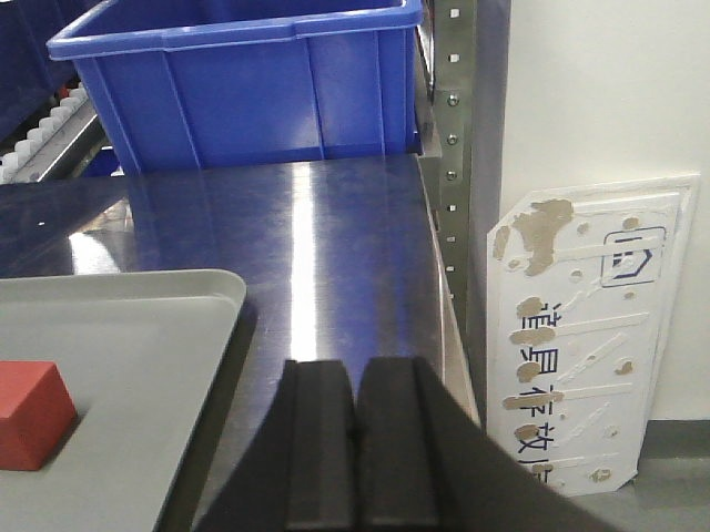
how far away is the shelf post @ (457,166) from the camera in this shot
716 millimeters
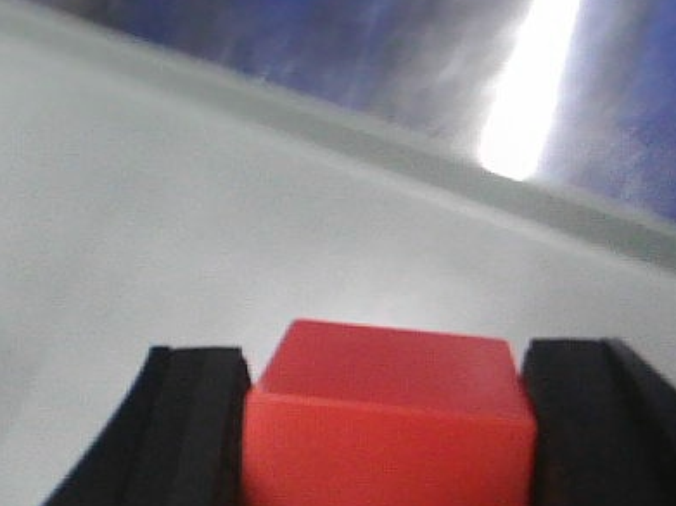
how far away is point (522,346) from the camera in this shot
272 millimeters
